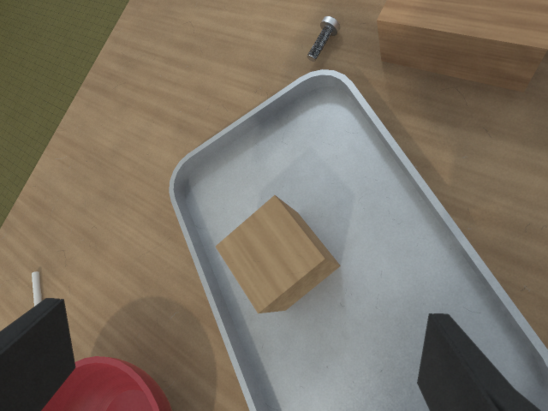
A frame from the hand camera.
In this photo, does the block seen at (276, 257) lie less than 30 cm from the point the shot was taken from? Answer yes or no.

yes

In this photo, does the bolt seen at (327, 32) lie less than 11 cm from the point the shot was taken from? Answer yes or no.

no

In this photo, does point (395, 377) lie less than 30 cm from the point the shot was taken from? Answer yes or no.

yes

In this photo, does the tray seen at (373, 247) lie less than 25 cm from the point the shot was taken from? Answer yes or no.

yes

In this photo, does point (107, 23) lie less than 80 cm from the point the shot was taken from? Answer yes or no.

no

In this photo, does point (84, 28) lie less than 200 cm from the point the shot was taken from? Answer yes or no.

yes

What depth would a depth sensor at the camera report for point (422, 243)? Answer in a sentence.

Point (422, 243) has a depth from the camera of 16.0 cm.

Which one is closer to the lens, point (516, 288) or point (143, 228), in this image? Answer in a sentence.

In this photo, of point (516, 288) and point (143, 228), the one closer to the camera is point (516, 288).

